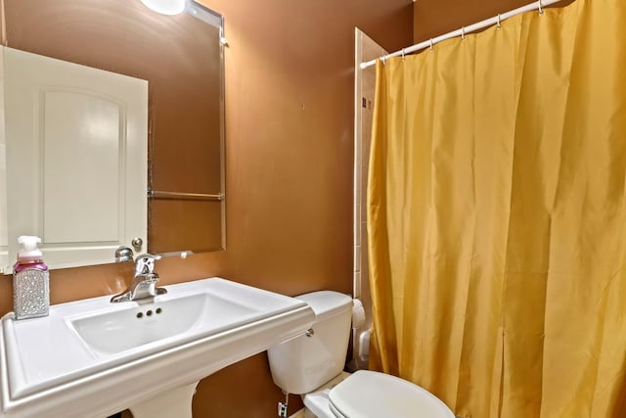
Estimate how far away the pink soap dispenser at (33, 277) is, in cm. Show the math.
Endpoints: (31, 235), (31, 319)
Real size ≈ 18.9 cm
Apparent size = 319 − 235 = 84 px
Focal length ≈ 320 px
Depth = focal length × real size ÷ apparent size = 320 × 18.9 ÷ 84 = 72.0 cm
